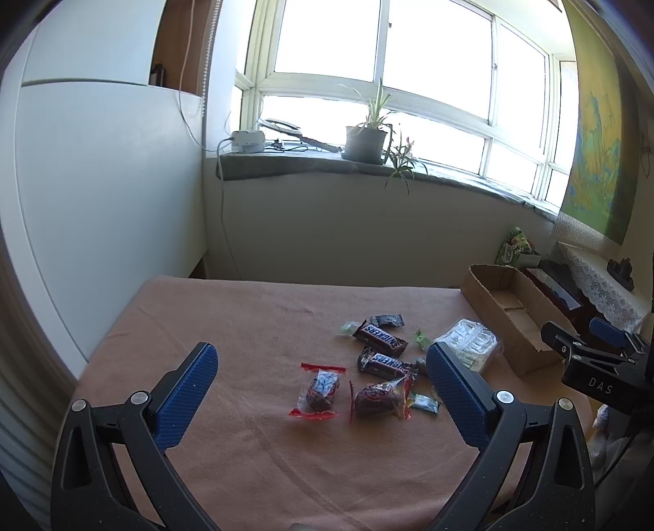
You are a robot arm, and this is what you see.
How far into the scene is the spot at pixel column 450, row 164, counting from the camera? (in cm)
Around 144.7 cm.
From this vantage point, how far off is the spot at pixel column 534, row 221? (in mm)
Around 838 mm.
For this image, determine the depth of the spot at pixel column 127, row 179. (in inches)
Around 13.0 in.
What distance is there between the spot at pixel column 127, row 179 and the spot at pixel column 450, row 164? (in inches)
Around 69.0 in.
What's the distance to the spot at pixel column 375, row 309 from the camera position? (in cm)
Around 42.2 cm.
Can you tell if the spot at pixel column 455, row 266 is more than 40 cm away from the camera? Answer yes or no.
Yes.
